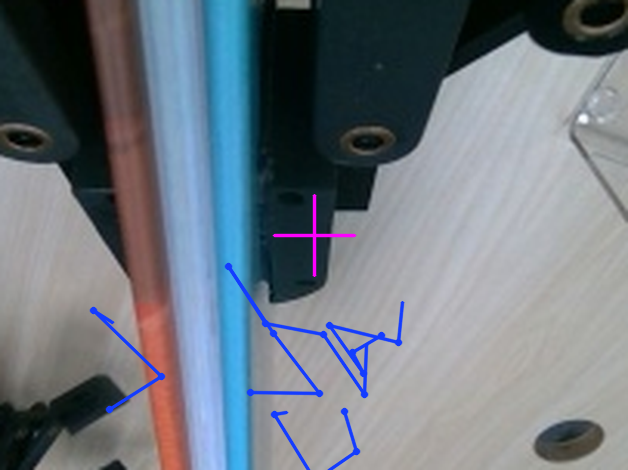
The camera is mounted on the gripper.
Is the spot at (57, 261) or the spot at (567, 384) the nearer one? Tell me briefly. the spot at (57, 261)
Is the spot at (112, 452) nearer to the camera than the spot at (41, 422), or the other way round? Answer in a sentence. It looks like the spot at (41, 422) is nearer.
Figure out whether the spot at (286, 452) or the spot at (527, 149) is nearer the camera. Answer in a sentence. The spot at (527, 149) is the nearer one.
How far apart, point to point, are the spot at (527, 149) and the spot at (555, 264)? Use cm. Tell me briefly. Somewhere around 7.9 cm.
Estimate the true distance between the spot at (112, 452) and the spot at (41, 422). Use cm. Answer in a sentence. My estimate is 14.2 cm.
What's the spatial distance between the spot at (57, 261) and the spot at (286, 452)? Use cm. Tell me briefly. Best guess: 21.6 cm.
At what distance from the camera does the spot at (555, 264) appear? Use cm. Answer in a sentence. The camera is 38.5 cm from the spot at (555, 264).
